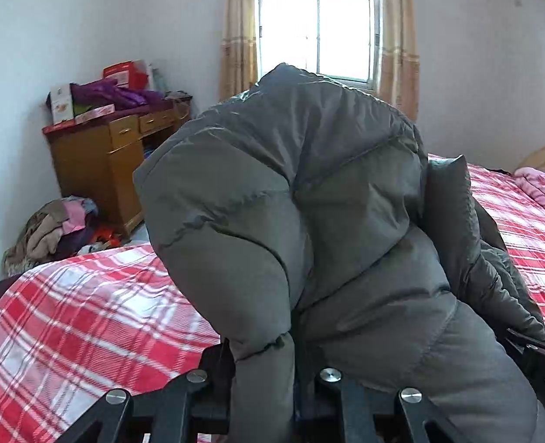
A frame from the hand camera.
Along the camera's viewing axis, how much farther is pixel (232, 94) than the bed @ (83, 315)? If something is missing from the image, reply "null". 1.760 meters
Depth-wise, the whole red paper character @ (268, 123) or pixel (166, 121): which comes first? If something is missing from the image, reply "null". null
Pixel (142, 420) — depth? 0.054 meters
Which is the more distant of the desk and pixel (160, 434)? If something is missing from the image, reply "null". The desk
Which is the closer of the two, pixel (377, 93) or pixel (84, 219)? Pixel (84, 219)
